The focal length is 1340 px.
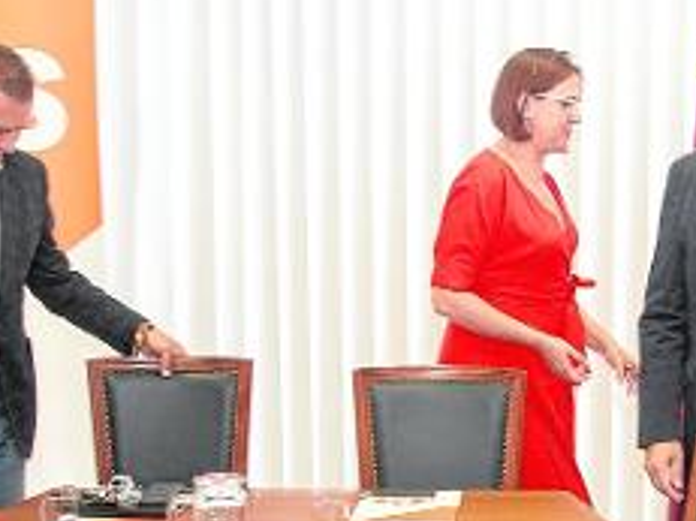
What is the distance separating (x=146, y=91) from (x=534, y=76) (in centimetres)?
151

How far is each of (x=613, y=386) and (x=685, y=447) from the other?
142cm

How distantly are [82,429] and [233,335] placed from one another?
62 cm

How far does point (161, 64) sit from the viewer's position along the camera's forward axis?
4.55 meters

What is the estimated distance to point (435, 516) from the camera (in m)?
2.67

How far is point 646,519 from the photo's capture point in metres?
4.52

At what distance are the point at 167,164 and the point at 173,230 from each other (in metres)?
0.22

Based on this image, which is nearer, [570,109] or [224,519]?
[224,519]

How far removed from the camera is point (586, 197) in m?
4.48

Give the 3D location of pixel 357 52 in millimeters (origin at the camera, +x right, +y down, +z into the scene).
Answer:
(34, -690, 4503)

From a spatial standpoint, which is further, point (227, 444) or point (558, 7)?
point (558, 7)

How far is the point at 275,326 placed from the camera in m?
4.61

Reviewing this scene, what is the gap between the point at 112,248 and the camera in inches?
182

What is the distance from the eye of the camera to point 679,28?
4.38 metres

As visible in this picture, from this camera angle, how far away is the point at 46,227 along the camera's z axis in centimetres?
367

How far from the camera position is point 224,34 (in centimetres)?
453

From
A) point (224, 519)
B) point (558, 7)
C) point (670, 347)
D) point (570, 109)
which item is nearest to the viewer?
point (224, 519)

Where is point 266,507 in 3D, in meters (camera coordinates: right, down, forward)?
(-0.17, 0.52, 2.84)

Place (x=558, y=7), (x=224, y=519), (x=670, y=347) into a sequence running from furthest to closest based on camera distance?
(x=558, y=7) > (x=670, y=347) > (x=224, y=519)

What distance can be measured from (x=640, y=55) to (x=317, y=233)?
1229 mm

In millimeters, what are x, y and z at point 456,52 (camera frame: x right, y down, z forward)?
(362, -688, 4461)

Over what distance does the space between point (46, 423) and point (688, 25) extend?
256 cm

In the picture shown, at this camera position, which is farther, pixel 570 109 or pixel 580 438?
pixel 580 438
